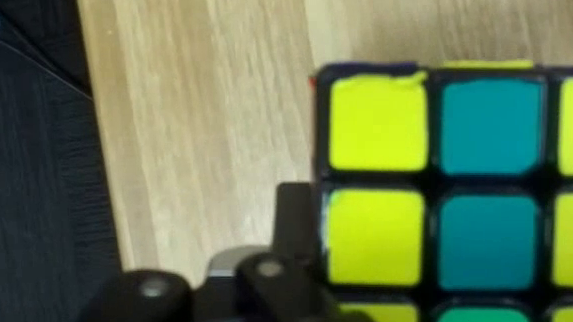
distance camera pixel (x=103, y=98)
(in inches) No need to be exact. Leave out the unit.

8

From where this photo was taken, how far away is pixel (x=266, y=99) (inches)? No need to be exact. Leave out the unit.

7

I'd like the distance from the camera to pixel (x=11, y=19). (in inches) No need to be exact. Leave out the unit.

41

Please give distance of pixel (x=103, y=98) from pixel (x=532, y=132). (in inches) No need to be exact. Leave out the unit.

5

Are the camera and pixel (x=181, y=301) separated by more than 8 inches?

No

Please identify which of pixel (x=297, y=195) and pixel (x=532, y=132) is nearest the camera.

pixel (x=532, y=132)

How far does pixel (x=419, y=91) lie from the point of view of this shot (inches)? No need to be exact. Leave out the unit.

5

So how far is pixel (x=181, y=301) from pixel (x=419, y=91) (inches)? No need to be exact. Leave out the unit.

2

